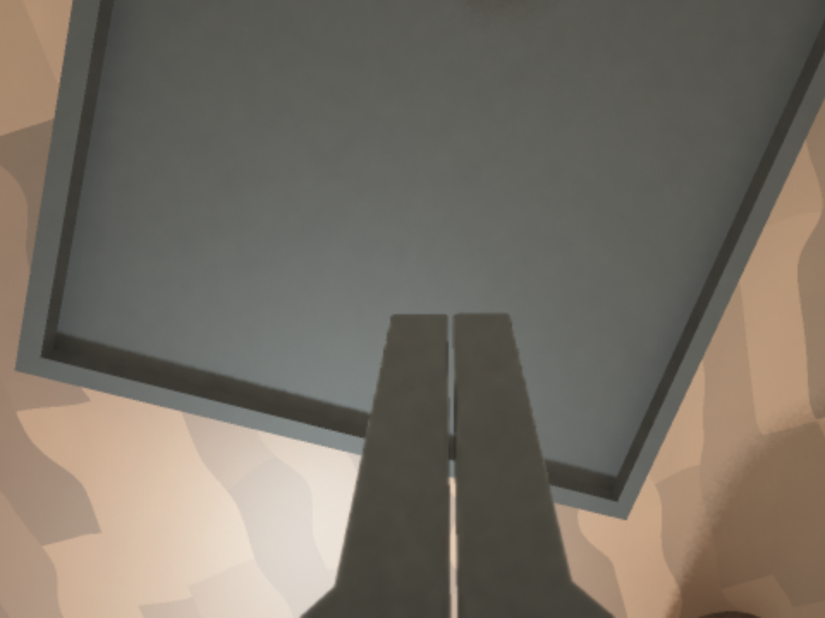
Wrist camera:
Input: Measure the gap from the fingertips to the tray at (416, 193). Answer in centimetres.
Output: Approximately 9.6 centimetres
Input: Distance-wise, which is closer to the fingertips: the surface at (384, 162) or the surface at (690, 598)?
Output: The surface at (384, 162)
Input: How far forward, along the gripper's axis, is the surface at (623, 529) from the tips of the jaws (centimetres)?
Output: Approximately 6.5 centimetres
Input: Is the surface at (623, 529) sitting left or right of the fingertips?
Output: Right
